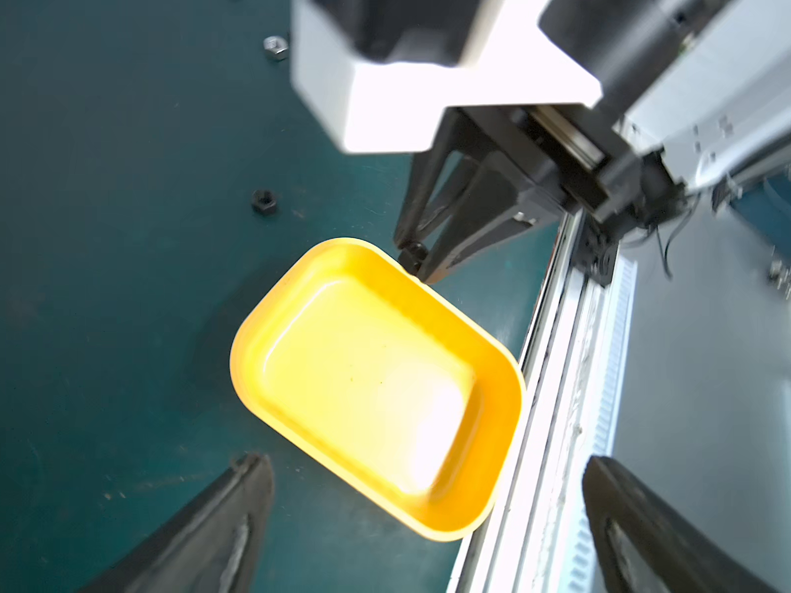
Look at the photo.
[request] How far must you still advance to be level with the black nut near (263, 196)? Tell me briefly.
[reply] 29.2 centimeters along the approach axis.
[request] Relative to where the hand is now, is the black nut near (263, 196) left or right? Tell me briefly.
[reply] Confirmed: left.
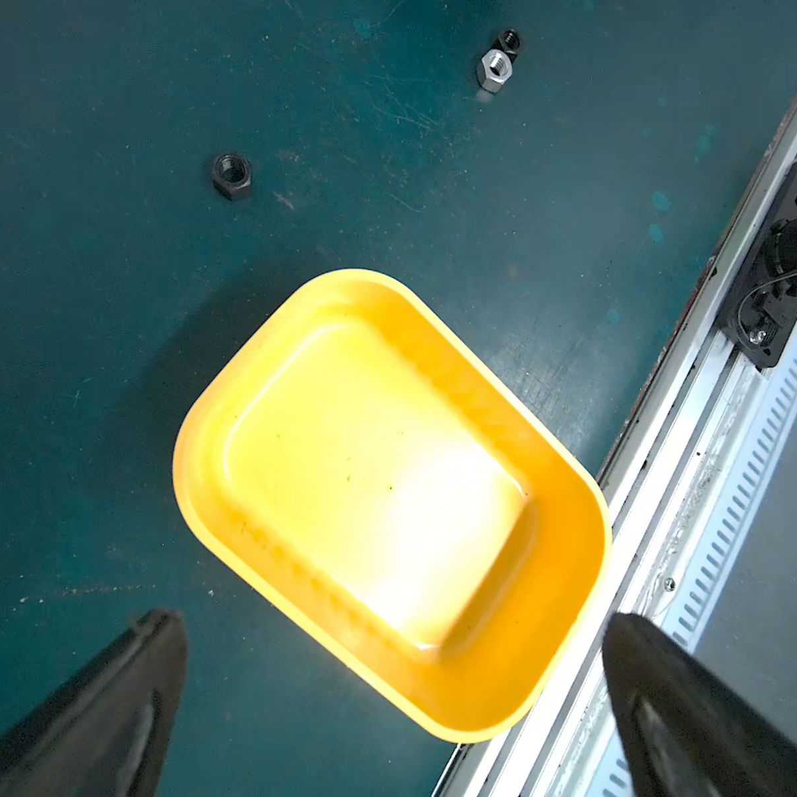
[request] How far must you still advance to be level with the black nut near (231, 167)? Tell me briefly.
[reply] 25.1 centimeters along the approach axis.
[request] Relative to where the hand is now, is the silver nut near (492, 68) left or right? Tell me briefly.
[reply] Confirmed: right.
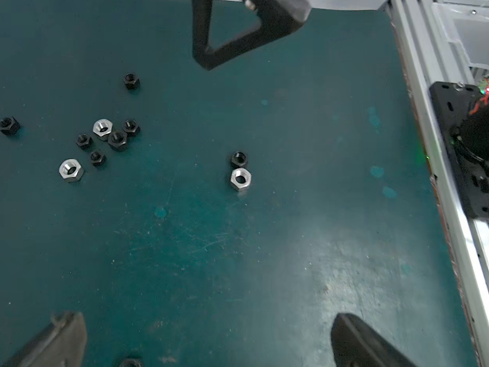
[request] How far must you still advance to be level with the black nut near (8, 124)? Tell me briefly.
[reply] 27.5 centimeters along the approach axis.
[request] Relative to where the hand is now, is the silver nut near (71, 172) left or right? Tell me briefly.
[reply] Confirmed: left.
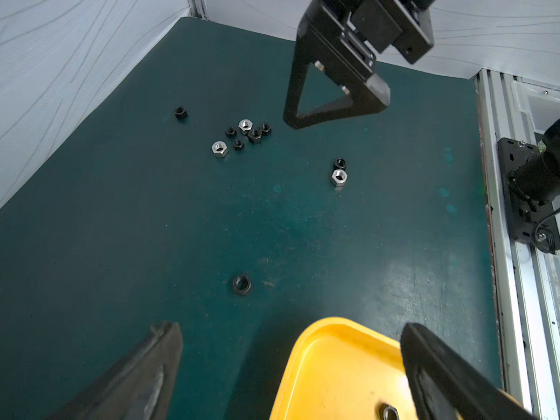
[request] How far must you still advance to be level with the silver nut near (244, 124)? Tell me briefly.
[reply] 37.7 centimeters along the approach axis.
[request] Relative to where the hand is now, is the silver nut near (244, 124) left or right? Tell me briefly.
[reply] Confirmed: left.
